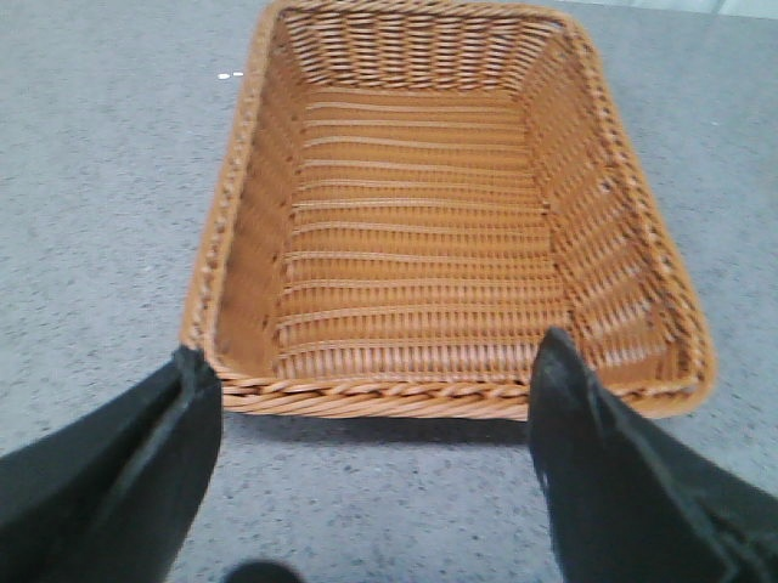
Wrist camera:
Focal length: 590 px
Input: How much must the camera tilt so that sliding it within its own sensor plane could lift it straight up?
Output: ~52°.
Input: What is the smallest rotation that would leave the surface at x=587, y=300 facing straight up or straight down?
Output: ~56°.
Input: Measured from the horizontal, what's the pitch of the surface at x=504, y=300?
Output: ~0°.
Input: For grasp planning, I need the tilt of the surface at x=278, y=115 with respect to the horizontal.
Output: ~68°.
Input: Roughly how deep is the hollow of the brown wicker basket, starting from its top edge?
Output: ~2 inches.
